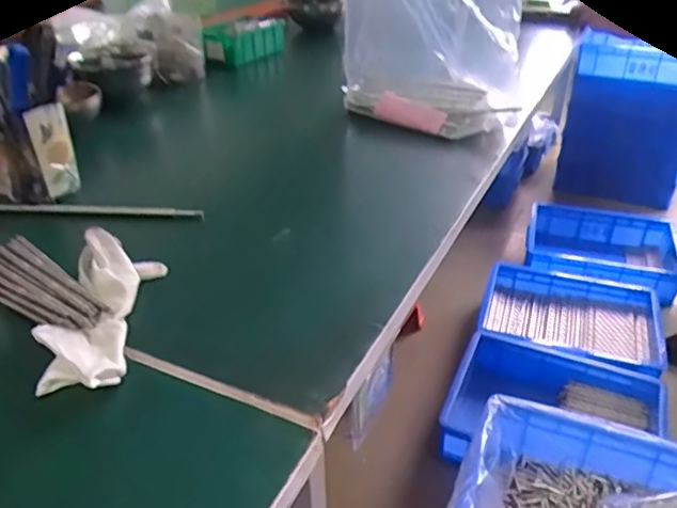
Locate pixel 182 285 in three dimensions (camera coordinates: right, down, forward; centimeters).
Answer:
(-12.9, 2.6, 49.7)

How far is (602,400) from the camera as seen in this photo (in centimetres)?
126.0

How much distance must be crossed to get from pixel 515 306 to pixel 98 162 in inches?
41.15

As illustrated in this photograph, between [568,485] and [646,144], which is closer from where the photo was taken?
[568,485]

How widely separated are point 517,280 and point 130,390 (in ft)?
4.085

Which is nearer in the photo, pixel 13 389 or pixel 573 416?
pixel 13 389

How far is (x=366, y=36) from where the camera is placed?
30.03 inches

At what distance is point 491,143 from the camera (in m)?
0.749

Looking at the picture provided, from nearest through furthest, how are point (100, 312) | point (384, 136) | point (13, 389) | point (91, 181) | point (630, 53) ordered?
point (13, 389)
point (100, 312)
point (91, 181)
point (384, 136)
point (630, 53)

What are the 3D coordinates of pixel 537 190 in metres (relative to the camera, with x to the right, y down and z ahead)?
(0.664, -0.212, 2.011)

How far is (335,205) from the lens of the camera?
0.851 metres

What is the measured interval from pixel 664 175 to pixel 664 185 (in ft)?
0.095

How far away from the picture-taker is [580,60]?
1.721 m

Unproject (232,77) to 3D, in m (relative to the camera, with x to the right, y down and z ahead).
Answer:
(-0.173, -0.288, 0.985)

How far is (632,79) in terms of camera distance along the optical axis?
5.500 ft

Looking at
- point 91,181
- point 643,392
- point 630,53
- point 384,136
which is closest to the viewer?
point 91,181

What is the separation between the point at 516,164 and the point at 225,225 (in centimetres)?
103.9

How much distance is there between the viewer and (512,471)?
915mm

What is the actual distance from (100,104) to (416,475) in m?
0.885

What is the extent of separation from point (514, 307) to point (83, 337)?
3.927 ft

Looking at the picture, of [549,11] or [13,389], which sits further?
[549,11]

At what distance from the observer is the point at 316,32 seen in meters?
1.091

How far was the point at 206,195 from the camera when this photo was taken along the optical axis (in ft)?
3.451
